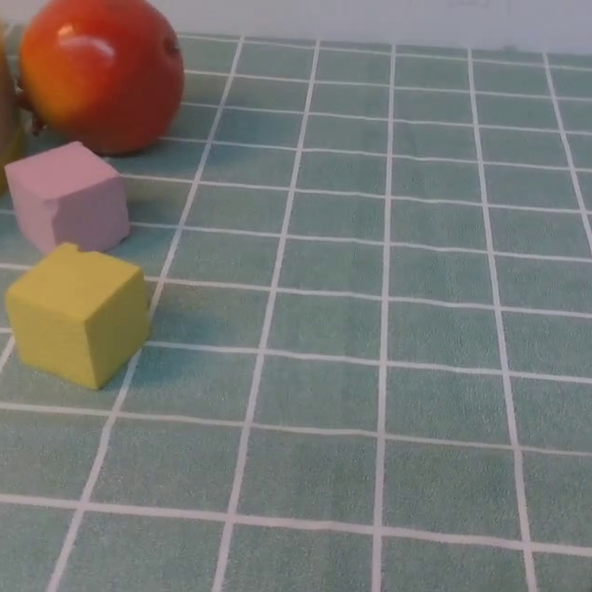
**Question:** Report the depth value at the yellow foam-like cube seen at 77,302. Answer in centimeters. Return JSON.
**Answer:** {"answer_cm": 29.4}

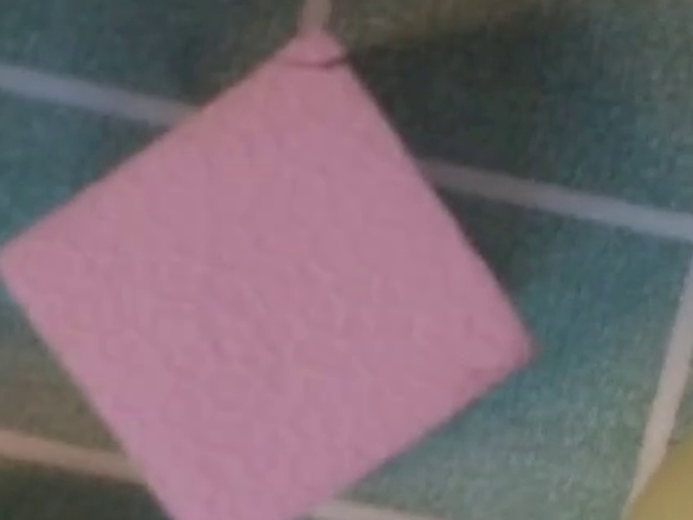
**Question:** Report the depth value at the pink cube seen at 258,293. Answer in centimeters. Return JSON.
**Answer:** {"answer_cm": 12.9}

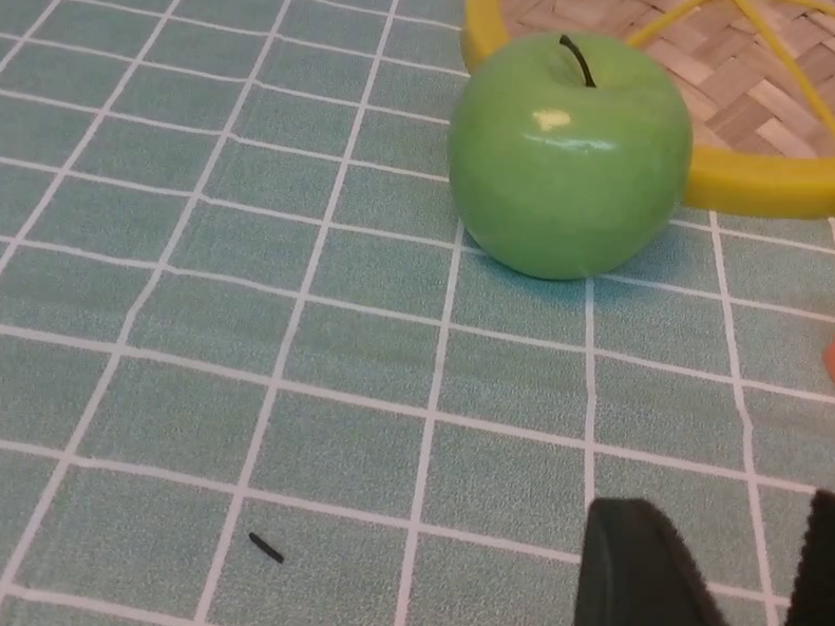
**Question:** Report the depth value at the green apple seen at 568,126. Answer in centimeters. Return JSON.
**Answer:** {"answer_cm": 29.2}

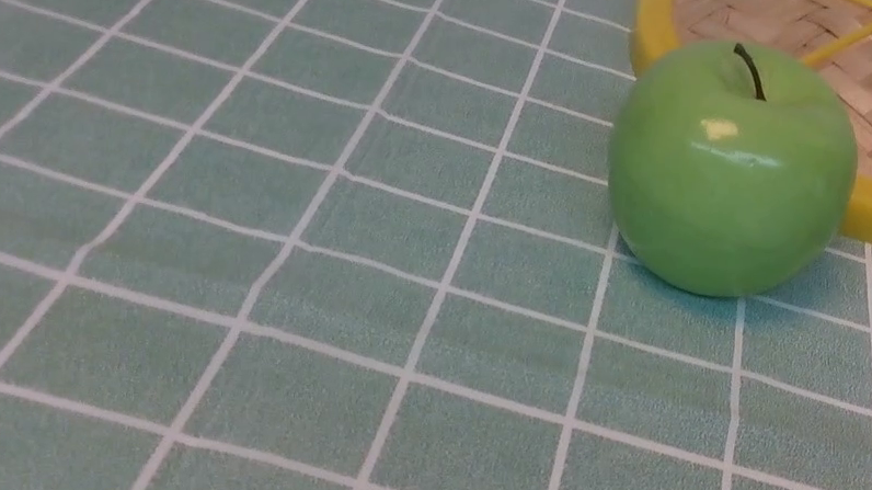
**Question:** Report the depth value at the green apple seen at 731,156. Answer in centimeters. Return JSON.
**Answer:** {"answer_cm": 29.4}

